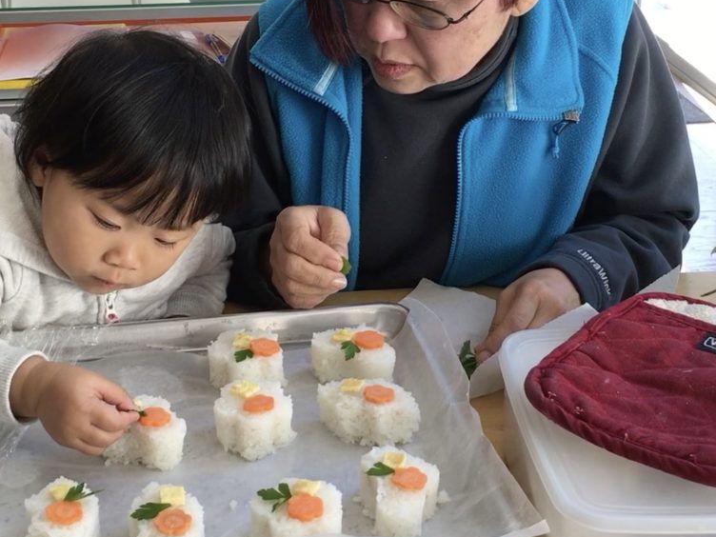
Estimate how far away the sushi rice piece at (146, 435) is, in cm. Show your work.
Edge pixels: (103, 454), (183, 454)
Actual size ≈ 7.6 cm
Size in pixels = 183 − 103 = 80 px
Focal length ≈ 1070 px
Distance = focal length × actual size / size in pixels = 1070 × 7.6 / 80 = 101.7 cm
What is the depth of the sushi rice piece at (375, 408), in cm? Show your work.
Edge pixels: (319, 412), (420, 412)
Actual size ≈ 10.1 cm
Size in pixels = 420 − 319 = 101 px
Distance = focal length × actual size / size in pixels = 1070 × 10.1 / 101 = 107.0 cm
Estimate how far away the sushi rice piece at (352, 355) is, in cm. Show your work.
Edge pixels: (310, 356), (395, 353)
Actual size ≈ 9.2 cm
Size in pixels = √((395 − 310)² + (356 − 353)²) = 85 px
Distance = focal length × actual size / size in pixels = 1070 × 9.2 / 85 = 115.8 cm
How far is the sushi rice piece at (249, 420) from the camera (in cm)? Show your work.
Edge pixels: (214, 417), (292, 417)
Actual size ≈ 7.7 cm
Size in pixels = 292 − 214 = 78 px
Distance = focal length × actual size / size in pixels = 1070 × 7.7 / 78 = 105.6 cm
